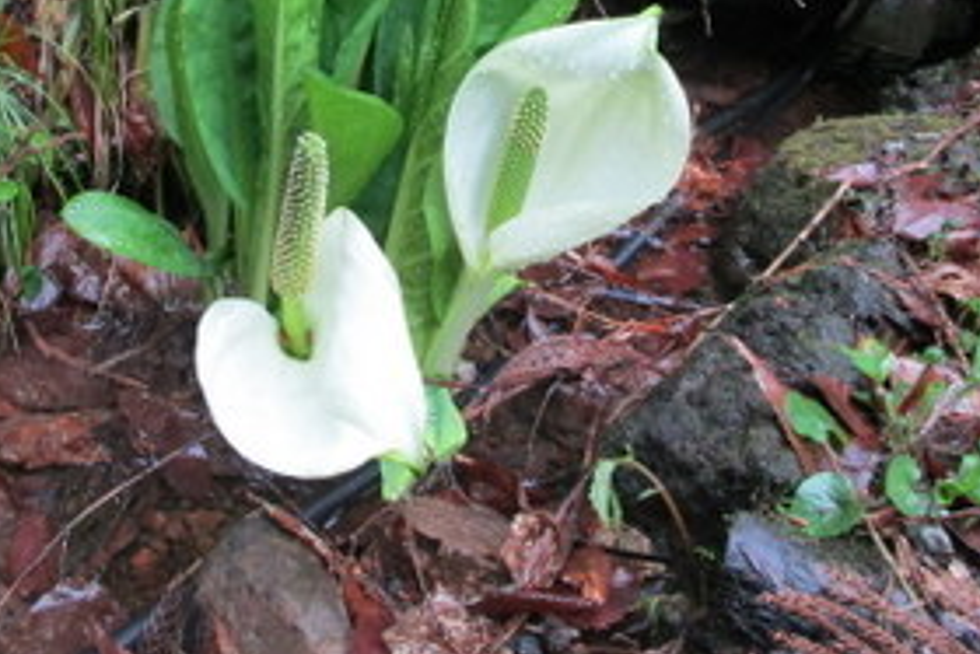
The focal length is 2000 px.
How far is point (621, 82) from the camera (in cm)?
102.6
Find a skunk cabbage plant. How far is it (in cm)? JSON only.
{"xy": [404, 75], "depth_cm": 114.9}
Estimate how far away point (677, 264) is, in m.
1.508
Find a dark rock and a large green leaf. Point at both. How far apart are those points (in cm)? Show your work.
Dark rock: at (729, 403), depth ≈ 110.1 cm
Large green leaf: at (215, 61), depth ≈ 113.8 cm
Gap in the image plane ≈ 34.3 cm
Depth gap = 113.8 - 110.1 = 3.7 cm
Distance = sqrt(gap in the image plane^2 + depth gap^2) = sqrt(34.3^2 + 3.7^2) = 34.5 cm
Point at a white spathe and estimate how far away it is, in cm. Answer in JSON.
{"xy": [323, 382], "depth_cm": 101.4}
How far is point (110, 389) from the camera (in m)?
1.298
